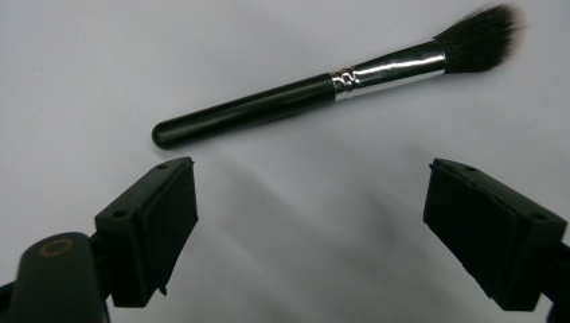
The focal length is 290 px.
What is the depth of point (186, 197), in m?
0.087
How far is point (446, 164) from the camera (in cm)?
8.6
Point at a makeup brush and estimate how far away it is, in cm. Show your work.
Position in the image: (469, 49)
Edge pixels: (210, 137), (515, 28)
Apparent size = sqrt((515 - 210)**2 + (137 - 28)**2) = 324 px
Physical size ~ 12.4 cm
Distance = focal length * physical size / apparent size = 290 * 12.4 / 324 = 11.1 cm
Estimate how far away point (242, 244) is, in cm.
11.5
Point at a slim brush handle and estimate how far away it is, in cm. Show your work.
Position in the image: (296, 97)
Edge pixels: (154, 139), (333, 87)
Apparent size = sqrt((333 - 154)**2 + (139 - 87)**2) = 186 px
Physical size ~ 7.3 cm
Distance = focal length * physical size / apparent size = 290 * 7.3 / 186 = 11.4 cm
